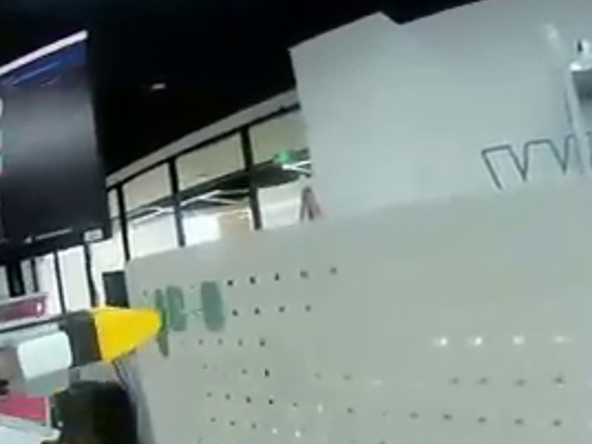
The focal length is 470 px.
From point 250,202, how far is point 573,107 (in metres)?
3.198

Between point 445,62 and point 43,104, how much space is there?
8.600 ft

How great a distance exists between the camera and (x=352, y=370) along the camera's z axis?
1.057 feet

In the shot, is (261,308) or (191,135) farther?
(191,135)

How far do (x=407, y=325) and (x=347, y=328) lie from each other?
4.6 centimetres

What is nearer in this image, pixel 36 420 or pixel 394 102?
pixel 36 420

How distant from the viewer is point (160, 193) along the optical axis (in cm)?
497.9

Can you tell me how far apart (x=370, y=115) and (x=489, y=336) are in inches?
112.66

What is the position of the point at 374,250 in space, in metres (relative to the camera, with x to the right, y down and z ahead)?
(0.053, 0.018, 0.312)

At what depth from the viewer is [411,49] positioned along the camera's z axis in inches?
112.75

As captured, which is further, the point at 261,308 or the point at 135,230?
the point at 135,230

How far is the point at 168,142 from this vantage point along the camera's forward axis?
4702 mm

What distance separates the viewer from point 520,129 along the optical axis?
2.524 m

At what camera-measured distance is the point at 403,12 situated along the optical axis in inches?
112.71

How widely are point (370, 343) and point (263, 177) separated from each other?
4136 millimetres

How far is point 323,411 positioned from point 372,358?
6.4cm

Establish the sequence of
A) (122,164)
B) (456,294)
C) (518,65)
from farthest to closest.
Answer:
1. (122,164)
2. (518,65)
3. (456,294)

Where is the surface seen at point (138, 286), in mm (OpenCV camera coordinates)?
(-168, 66, 476)

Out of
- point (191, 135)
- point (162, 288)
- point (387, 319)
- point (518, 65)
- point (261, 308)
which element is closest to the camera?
point (387, 319)

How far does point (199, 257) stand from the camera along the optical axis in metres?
0.414

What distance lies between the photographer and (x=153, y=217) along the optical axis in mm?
4940

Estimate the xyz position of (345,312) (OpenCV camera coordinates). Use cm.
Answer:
(3.6, 6.3, 32.6)

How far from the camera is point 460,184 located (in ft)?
8.902
